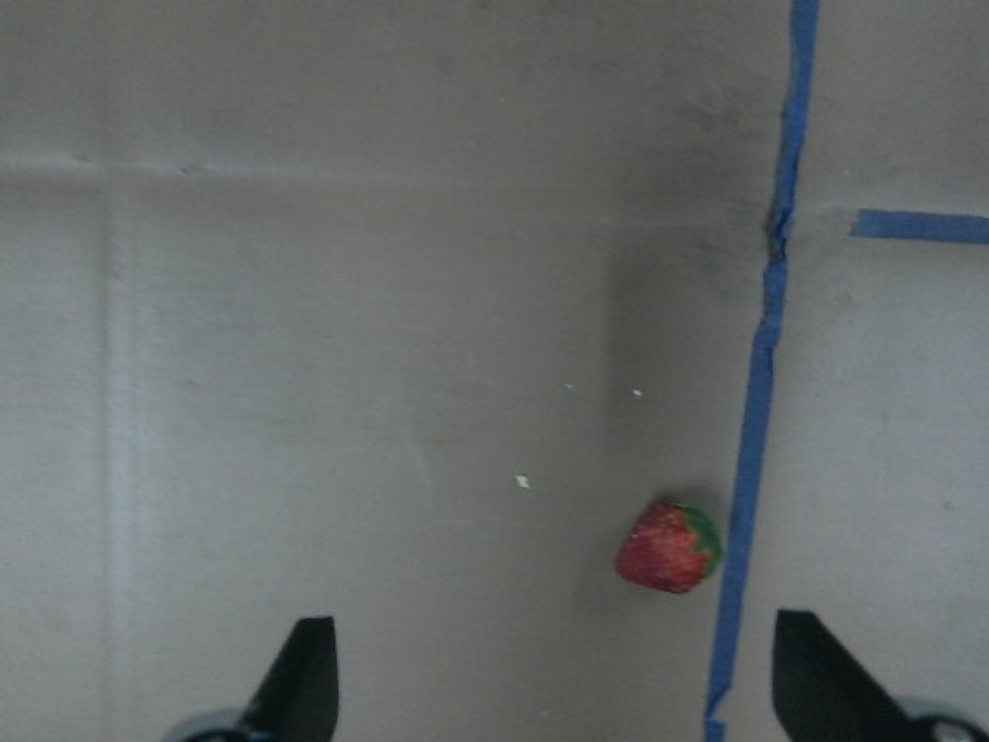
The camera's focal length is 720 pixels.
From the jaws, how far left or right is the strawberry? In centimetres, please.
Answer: Right: 5.2 cm.
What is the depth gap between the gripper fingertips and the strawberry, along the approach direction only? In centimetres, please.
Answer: 10.7 cm.
